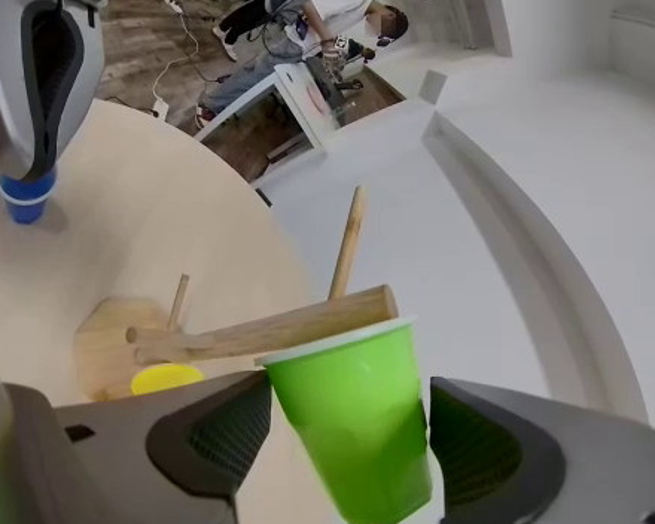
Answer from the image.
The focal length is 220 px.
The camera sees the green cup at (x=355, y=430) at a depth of 2.4 inches.
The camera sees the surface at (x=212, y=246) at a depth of 16.7 inches.
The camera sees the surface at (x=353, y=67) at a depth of 153.2 inches.
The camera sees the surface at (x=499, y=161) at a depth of 26.4 inches.
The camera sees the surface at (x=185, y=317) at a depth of 13.0 inches.
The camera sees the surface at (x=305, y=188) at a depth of 63.2 inches.
